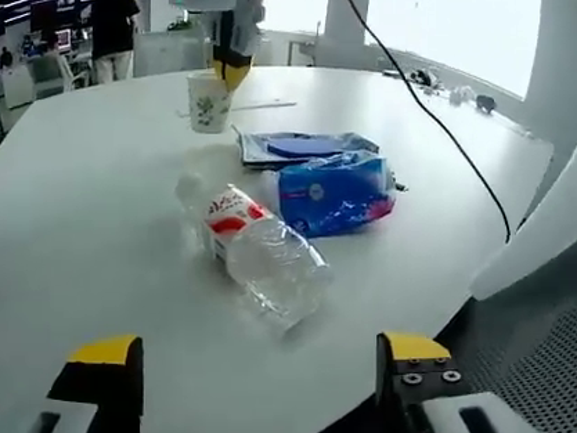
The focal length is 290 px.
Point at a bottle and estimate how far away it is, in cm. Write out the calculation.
Location: (270, 260)
Opposite edges: (224, 265), (277, 218)
Size in the image = sqrt((277 - 224)**2 + (265 - 218)**2) = 71 px
Actual size ~ 5.4 cm
Depth = focal length * actual size / size in the image = 290 * 5.4 / 71 = 22.1 cm
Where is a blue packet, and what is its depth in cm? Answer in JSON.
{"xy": [338, 192], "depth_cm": 31.3}
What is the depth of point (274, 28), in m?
3.676
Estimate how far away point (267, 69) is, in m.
1.138
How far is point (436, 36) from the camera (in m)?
1.897
